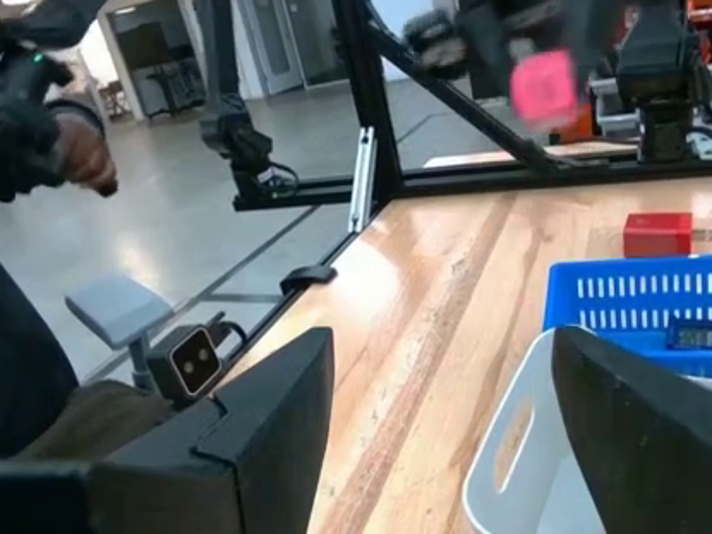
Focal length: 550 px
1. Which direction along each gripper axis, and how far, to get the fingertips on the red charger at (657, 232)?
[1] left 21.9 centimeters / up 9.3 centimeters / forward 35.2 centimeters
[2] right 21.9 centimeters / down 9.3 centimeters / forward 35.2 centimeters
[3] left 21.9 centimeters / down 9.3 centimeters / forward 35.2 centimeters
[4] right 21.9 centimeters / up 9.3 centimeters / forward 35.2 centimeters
[2] right 21.9 centimeters / down 9.3 centimeters / forward 35.2 centimeters
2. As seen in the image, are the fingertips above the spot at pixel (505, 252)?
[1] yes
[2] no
[2] no
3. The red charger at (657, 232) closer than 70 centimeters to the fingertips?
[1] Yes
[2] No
[1] Yes
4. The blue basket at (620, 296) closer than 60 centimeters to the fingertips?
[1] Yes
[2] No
[1] Yes
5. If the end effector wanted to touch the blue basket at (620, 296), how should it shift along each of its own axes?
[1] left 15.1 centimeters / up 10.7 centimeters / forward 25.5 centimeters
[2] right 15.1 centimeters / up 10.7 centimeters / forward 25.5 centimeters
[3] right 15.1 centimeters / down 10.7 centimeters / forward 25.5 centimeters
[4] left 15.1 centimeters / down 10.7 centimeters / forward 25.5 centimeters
[3] right 15.1 centimeters / down 10.7 centimeters / forward 25.5 centimeters
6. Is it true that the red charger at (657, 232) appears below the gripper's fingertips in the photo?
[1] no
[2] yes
[1] no
